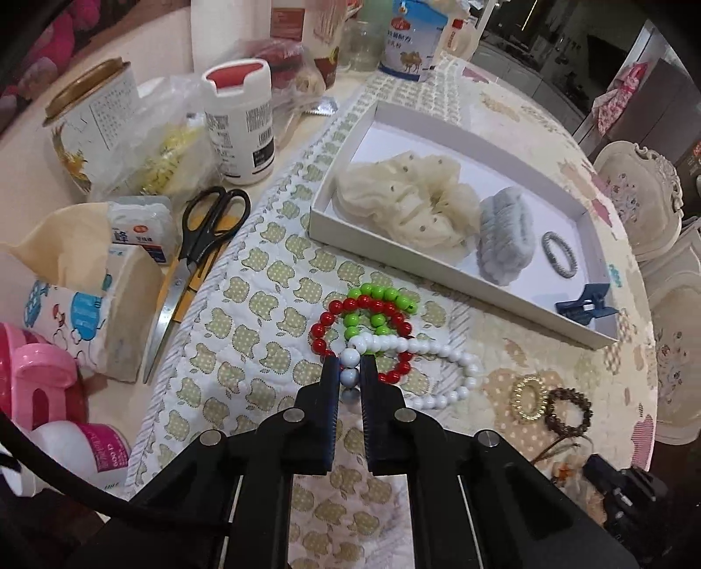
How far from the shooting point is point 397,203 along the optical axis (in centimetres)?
18.3

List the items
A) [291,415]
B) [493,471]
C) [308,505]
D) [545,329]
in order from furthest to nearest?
[545,329], [308,505], [291,415], [493,471]

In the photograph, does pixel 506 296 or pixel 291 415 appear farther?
pixel 506 296

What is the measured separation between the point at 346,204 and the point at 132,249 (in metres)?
0.16

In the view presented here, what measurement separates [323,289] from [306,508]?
0.15m

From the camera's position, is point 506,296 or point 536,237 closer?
point 506,296

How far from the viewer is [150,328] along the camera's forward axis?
155 mm

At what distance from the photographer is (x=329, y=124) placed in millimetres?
272

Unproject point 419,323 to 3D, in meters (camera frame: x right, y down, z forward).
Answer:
(0.050, 0.021, 0.188)

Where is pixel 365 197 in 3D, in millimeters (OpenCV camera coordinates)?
(10, -70, 187)

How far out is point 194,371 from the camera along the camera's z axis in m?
0.15

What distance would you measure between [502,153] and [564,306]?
20.0cm

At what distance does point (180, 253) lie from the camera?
17.4 cm

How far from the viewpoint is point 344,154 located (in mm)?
215

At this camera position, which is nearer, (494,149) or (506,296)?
(506,296)

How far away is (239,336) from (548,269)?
0.30m

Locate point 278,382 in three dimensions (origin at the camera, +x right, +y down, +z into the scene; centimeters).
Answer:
(-4.4, 5.5, 15.6)

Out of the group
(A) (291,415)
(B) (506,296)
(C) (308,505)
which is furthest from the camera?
(B) (506,296)

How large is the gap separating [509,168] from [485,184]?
2.37 inches

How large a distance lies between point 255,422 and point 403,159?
23.1 centimetres

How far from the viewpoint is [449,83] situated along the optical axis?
1.369 feet

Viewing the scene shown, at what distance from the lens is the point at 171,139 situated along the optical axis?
0.513 ft

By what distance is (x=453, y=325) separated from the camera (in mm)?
192
